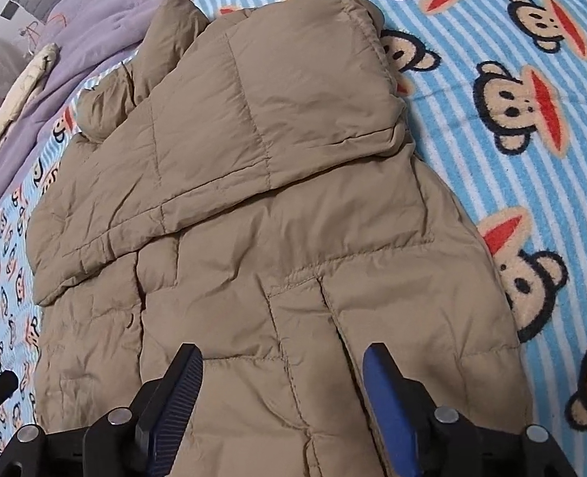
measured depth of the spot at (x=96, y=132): 0.357 m
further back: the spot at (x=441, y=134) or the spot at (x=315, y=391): The spot at (x=441, y=134)
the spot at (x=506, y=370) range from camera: 0.132 m
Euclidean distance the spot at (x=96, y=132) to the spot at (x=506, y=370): 0.466 m
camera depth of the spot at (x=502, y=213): 0.176 m
